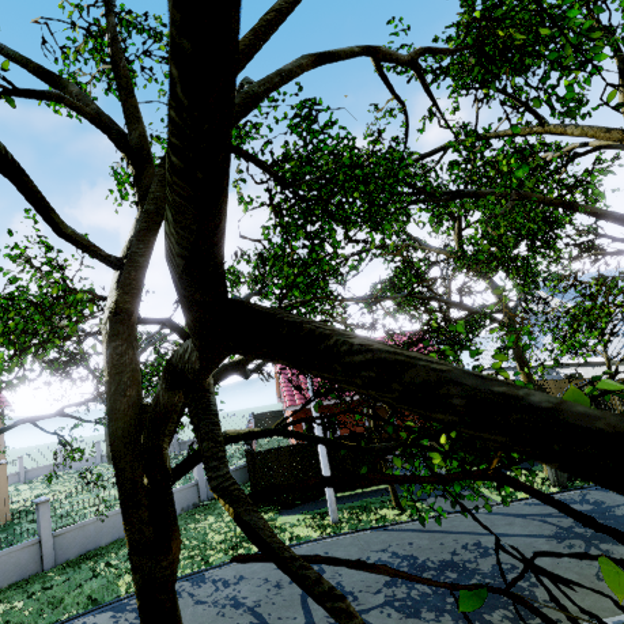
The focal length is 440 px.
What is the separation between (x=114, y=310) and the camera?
4.68m

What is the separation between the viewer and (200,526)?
58.4 feet

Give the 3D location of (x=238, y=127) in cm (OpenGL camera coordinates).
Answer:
(-152, 370, -862)

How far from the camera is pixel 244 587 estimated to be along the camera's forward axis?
39.6ft

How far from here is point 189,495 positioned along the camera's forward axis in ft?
68.2

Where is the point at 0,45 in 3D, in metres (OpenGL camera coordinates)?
(-4.48, 3.81, -5.84)

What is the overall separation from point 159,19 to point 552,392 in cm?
3080

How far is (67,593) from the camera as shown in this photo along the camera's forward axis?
12.8 m

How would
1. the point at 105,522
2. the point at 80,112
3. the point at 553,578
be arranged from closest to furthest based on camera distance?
the point at 553,578 → the point at 80,112 → the point at 105,522

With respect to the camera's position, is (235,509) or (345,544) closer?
(235,509)

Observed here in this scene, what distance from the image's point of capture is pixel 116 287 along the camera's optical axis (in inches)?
191

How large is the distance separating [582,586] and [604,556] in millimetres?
114

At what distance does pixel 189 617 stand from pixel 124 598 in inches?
116

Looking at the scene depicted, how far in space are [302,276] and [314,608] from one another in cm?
831

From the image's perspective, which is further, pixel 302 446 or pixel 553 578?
pixel 302 446

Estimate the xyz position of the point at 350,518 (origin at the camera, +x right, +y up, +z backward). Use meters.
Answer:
(1.31, -7.72, -16.38)

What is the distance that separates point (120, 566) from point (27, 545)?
378cm

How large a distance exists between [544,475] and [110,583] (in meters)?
16.4

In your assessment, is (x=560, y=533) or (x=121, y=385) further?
(x=560, y=533)

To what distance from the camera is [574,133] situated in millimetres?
11822

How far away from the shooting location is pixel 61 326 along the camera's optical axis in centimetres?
689

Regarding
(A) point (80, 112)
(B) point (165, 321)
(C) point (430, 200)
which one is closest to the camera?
(A) point (80, 112)

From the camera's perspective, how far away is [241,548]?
48.6 feet
